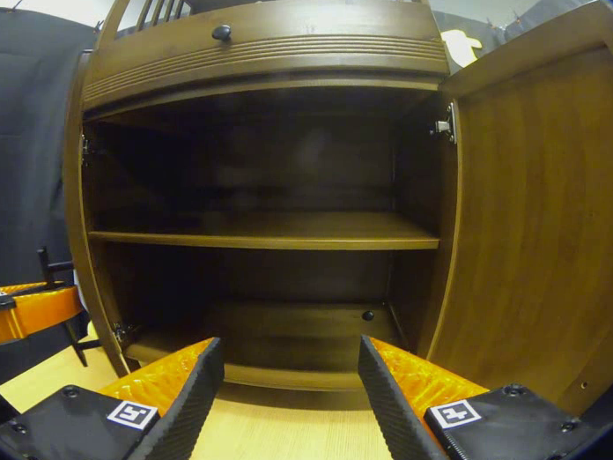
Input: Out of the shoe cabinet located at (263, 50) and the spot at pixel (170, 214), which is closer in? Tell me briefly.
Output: It's the shoe cabinet located at (263, 50).
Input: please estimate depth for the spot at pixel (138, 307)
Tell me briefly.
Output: The depth is 20.5 inches.
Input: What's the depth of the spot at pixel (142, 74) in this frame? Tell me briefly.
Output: Around 11.7 inches.
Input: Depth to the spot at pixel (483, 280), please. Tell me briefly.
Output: Somewhere near 9.4 inches.
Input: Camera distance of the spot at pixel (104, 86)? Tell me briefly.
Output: Looks like 11.9 inches.
